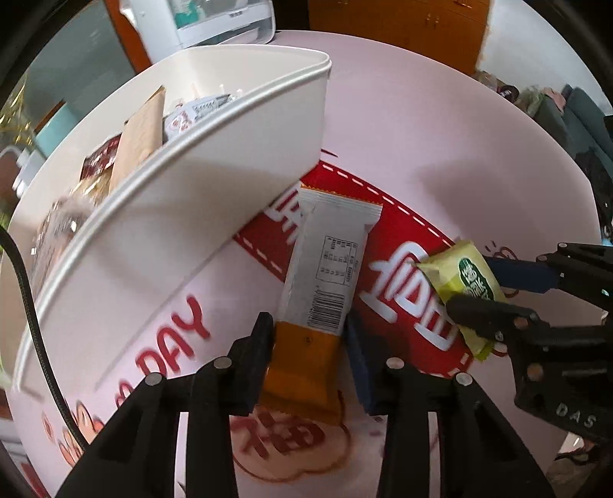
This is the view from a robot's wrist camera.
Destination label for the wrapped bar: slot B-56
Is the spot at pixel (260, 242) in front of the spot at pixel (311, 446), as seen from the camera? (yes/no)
No
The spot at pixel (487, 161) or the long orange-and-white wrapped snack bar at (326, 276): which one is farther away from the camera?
spot at pixel (487, 161)
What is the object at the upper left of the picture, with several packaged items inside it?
A white bin
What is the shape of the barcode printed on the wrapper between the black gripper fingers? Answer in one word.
Rectangular
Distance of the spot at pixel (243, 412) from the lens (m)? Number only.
0.064
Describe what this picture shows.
A black gripper is positioned around an orange-and-white wrapped bar on a pink printed table covering, with a white bin of packaged items at the upper left and another gripper holding a small green packet at the right.
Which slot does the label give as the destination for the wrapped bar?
Slot B-56
